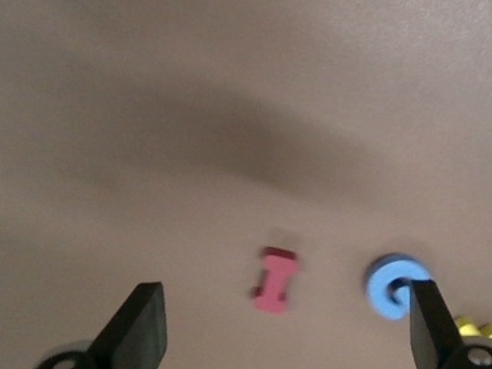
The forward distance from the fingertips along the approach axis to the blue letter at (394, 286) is 8.6 cm.
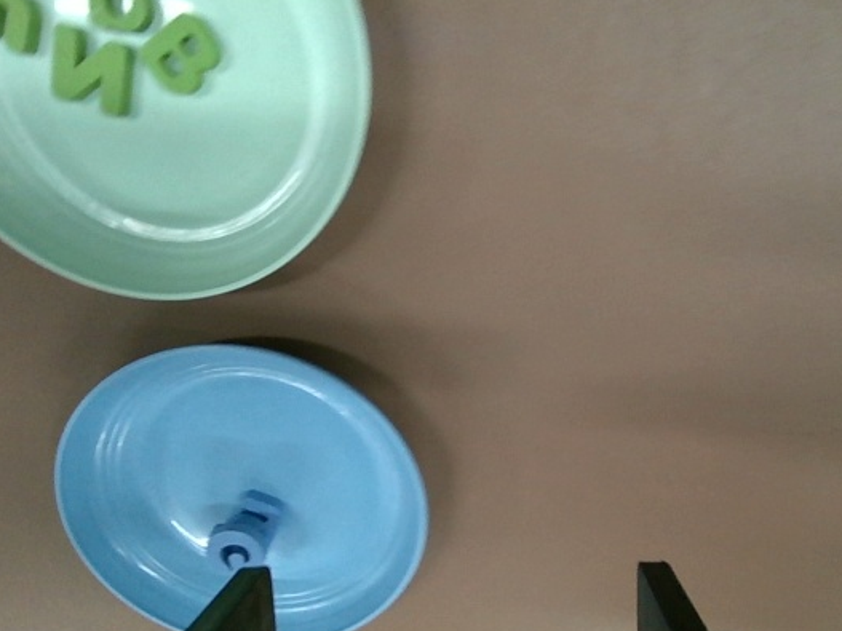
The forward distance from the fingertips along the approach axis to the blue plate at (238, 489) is 17.9 cm.
